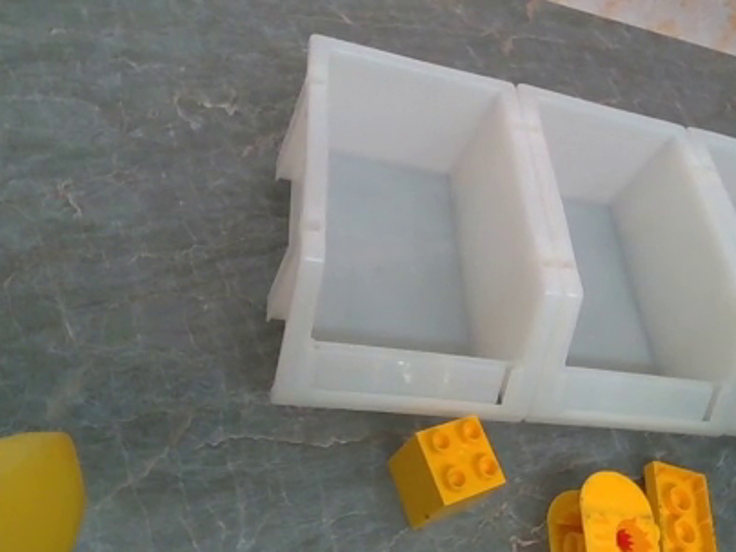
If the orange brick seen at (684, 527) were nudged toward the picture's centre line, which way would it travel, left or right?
left

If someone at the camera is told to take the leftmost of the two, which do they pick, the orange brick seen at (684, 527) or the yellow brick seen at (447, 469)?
the yellow brick

